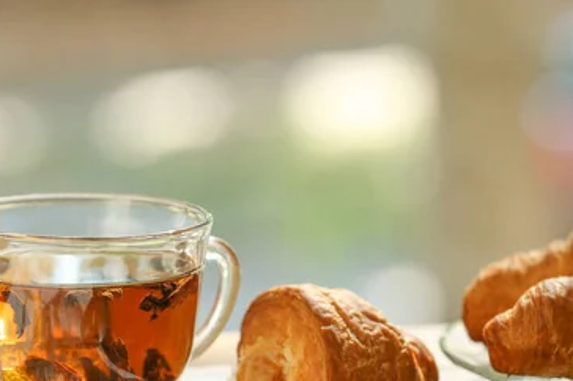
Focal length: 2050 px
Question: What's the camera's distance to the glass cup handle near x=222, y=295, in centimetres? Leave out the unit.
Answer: 81.7

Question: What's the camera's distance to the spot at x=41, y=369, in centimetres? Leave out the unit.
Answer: 74.6

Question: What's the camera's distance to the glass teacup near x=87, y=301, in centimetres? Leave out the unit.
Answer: 73.9

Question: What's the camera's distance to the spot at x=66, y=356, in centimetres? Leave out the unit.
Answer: 74.3

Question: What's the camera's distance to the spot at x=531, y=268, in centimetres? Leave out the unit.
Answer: 85.0

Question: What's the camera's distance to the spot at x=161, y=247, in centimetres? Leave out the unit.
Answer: 75.2

